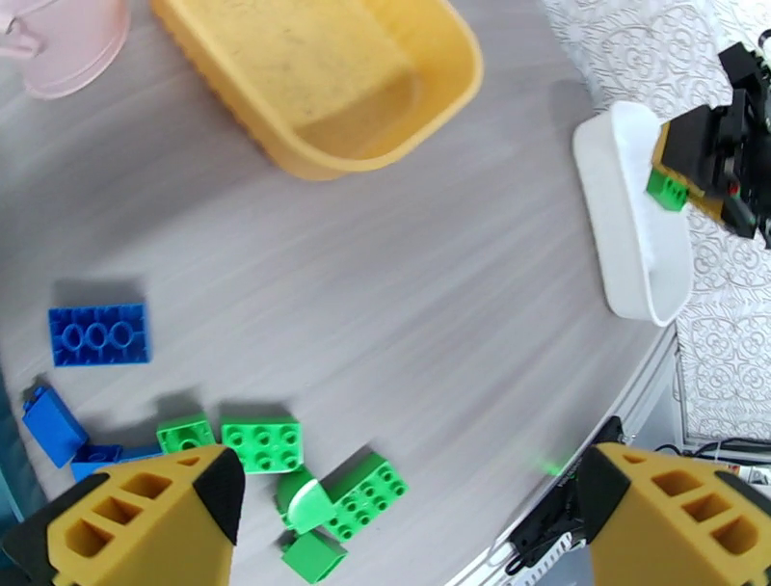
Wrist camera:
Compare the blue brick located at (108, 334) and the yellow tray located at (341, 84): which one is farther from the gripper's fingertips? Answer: The yellow tray
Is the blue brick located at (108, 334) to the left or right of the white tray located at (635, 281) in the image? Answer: Left
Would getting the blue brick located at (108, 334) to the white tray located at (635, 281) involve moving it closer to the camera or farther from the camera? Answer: Farther
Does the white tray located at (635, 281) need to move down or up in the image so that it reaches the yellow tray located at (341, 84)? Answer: Up
